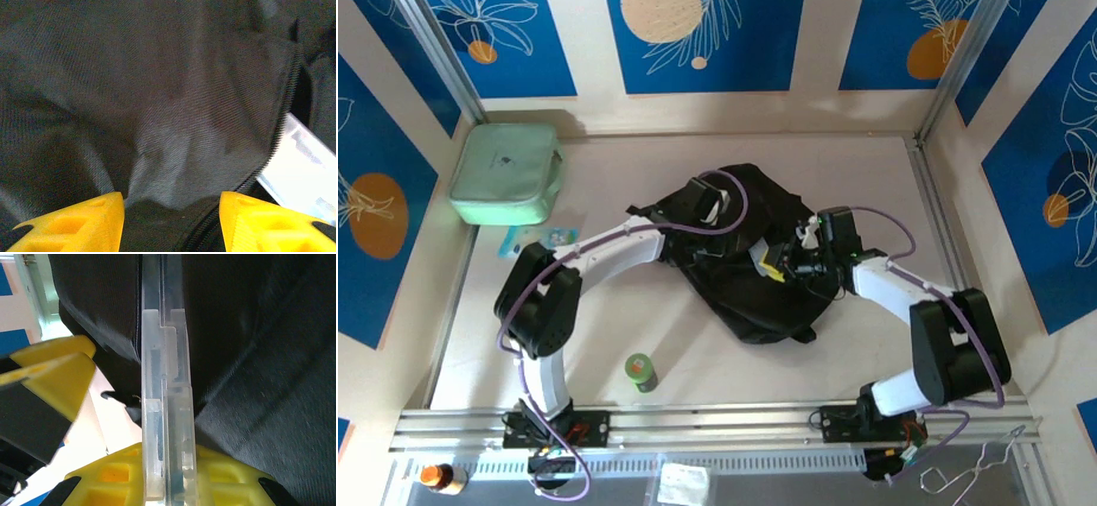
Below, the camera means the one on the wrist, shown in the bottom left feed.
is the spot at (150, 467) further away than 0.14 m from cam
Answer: No
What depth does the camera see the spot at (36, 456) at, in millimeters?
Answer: 119 mm
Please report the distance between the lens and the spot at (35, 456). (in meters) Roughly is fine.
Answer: 0.12 m
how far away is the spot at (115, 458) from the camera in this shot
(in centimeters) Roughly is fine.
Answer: 7 cm
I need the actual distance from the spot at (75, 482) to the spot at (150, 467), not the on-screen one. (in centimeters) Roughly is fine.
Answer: 2 cm
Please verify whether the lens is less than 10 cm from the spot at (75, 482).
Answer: Yes
